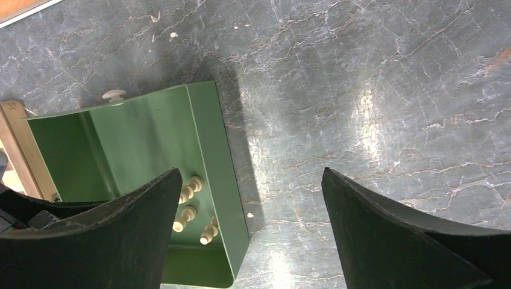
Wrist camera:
<question>How far must the arm move sideways so the gripper is aligned with the green tray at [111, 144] in m?</question>
<answer>Left 0.170 m</answer>
<question>How far in the gripper's pointing direction does the green tray lie beyond the fingertips in m?</question>
<answer>Approximately 0.118 m</answer>
